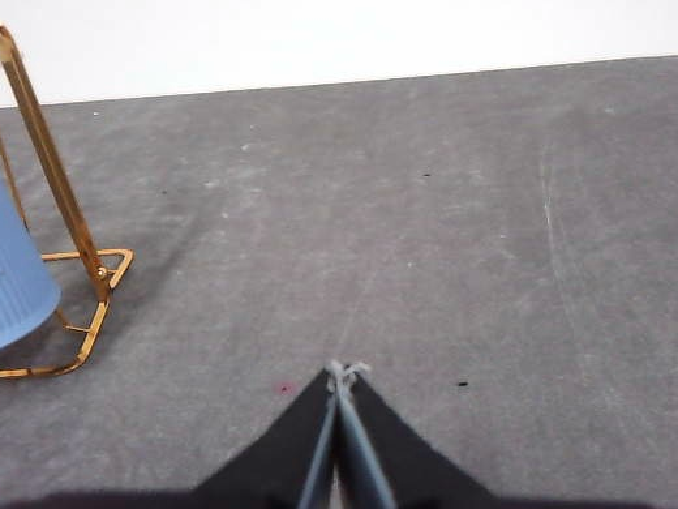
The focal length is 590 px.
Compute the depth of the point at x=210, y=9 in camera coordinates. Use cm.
68.9
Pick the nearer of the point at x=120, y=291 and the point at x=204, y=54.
point at x=120, y=291
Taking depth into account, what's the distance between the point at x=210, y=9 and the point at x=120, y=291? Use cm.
43.5
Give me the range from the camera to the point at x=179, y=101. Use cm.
71.1
